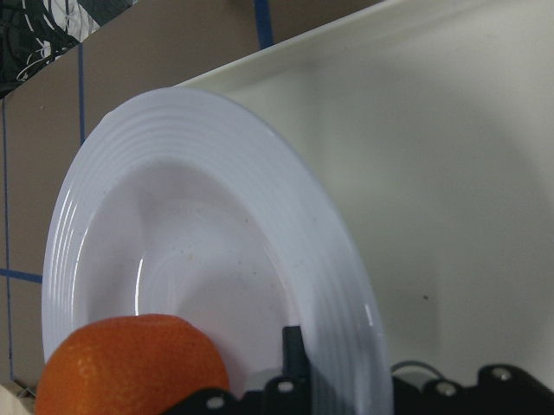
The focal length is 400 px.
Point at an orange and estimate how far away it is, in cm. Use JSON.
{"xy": [137, 363], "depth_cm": 15.5}
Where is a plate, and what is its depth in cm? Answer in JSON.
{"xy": [191, 215], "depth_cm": 18.2}
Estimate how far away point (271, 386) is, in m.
0.116
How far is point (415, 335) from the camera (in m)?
0.186
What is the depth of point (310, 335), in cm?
11.7
